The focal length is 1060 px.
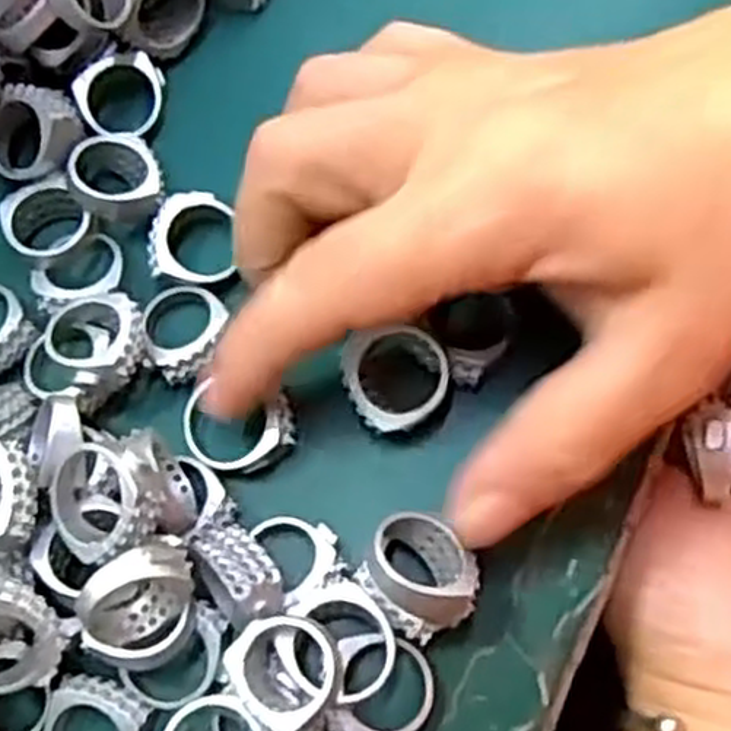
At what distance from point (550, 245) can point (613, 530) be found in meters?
0.071

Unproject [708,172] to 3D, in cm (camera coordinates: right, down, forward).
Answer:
(6.3, -3.6, 20.6)

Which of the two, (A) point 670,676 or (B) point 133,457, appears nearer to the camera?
(B) point 133,457

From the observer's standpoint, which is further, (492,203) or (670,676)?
(670,676)

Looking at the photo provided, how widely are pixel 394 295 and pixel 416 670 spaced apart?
81 mm

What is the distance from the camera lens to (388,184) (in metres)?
0.220

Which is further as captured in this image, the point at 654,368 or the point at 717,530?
the point at 717,530

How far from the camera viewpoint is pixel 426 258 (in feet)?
0.681

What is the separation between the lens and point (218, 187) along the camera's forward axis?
10.40 inches

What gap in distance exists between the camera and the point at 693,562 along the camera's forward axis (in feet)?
0.821

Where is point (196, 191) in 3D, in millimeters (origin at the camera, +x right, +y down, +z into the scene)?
(-42, -43, 259)

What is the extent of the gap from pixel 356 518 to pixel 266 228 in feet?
0.224

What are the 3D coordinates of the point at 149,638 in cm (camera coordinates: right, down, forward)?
(-4.5, 5.7, 21.5)

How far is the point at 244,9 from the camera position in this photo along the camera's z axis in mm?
283

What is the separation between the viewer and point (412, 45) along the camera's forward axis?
246mm

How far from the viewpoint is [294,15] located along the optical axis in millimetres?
285

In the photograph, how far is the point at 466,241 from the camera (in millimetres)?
206

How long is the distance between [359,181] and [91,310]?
0.241ft

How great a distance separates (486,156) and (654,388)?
2.14 inches

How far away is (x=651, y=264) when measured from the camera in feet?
0.677

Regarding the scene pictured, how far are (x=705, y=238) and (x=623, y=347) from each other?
2.5cm
